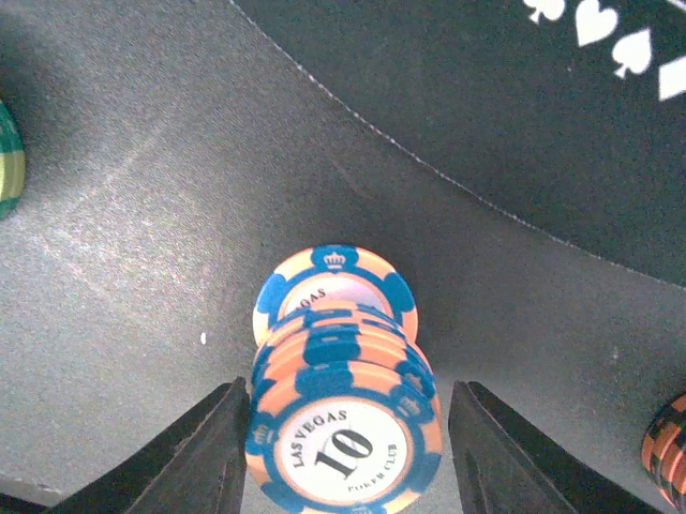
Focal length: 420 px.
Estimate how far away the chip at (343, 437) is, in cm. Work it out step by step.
True size ≈ 3.7 cm
Edges: (248, 437), (441, 437)
Apparent size = 441 - 248 = 193 px
Distance = focal length · true size / apparent size = 420 · 3.7 / 193 = 8.1 cm
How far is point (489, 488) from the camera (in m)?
0.075
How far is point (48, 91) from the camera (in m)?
0.089
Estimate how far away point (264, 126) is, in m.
0.091
